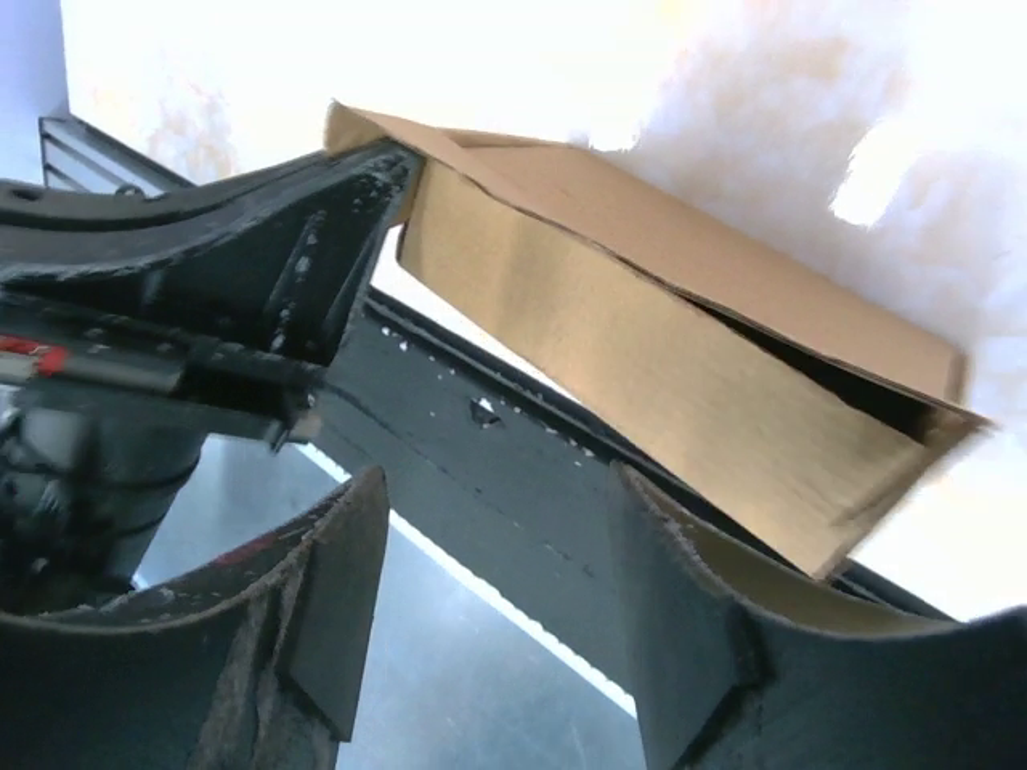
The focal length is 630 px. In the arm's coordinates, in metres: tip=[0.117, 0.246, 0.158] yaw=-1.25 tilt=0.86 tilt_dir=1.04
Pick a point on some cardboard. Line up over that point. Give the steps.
Cardboard: pixel (793, 401)
Going straight down, the gripper lands at: (615, 416)
Gap right in the image ≈ 0.051 m
Gap up in the image ≈ 0.014 m
Image right, in the arm's axes = (cos(yaw), sin(yaw)) = (cos(-1.25), sin(-1.25)) = (0.315, -0.949)
Image up, in the arm's axes = (-sin(yaw), cos(yaw)) = (0.949, 0.315)
Move = gap right × image right + gap up × image up = 0.051 × (0.315, -0.949) + 0.014 × (0.949, 0.315) = (0.029, -0.044) m
New position = tip + move = (0.117, 0.246) + (0.029, -0.044) = (0.146, 0.202) m
Distance to move = √(0.029² + (-0.044)²) = 0.053 m
Lined up already (within 0.02 m)? 0.053 ≥ 0.02, so no
